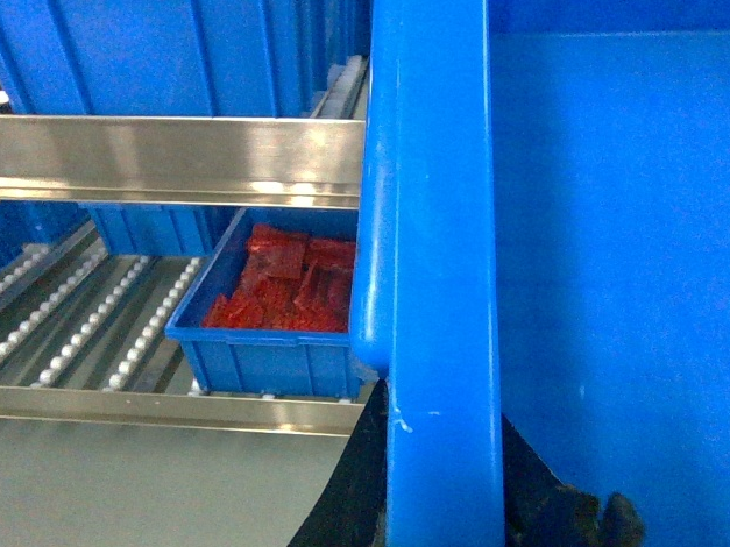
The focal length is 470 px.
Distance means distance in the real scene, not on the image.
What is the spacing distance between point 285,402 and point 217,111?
54.1cm

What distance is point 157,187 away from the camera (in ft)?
1.850

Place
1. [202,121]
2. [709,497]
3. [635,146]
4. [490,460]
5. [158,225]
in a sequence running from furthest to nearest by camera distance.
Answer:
1. [158,225]
2. [202,121]
3. [635,146]
4. [709,497]
5. [490,460]

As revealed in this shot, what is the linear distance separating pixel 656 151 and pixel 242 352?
0.751 metres

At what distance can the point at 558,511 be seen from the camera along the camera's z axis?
0.064 metres

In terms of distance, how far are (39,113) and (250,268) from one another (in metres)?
0.624

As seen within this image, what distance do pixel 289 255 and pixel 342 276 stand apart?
0.482ft

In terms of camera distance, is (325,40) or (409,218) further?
(325,40)

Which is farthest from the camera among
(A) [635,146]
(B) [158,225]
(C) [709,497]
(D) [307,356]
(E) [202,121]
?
(B) [158,225]

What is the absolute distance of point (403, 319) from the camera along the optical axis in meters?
0.067

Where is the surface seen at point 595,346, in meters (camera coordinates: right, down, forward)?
(0.110, 0.035, 0.220)

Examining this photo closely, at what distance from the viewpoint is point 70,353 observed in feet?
3.380

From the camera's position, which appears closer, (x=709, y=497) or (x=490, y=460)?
(x=490, y=460)

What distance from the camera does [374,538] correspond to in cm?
6.9

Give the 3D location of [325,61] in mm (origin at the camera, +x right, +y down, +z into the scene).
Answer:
(-47, -252, 560)

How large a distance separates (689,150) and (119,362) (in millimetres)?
1087

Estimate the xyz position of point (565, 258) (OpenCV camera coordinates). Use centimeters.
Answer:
(10.1, -0.7, 23.4)

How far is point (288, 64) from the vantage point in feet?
1.551

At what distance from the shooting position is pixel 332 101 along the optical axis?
56.7 cm

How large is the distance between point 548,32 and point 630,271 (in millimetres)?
143

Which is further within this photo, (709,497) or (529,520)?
(709,497)

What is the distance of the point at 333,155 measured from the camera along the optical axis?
0.514 metres

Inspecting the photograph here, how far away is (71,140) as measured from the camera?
534 mm
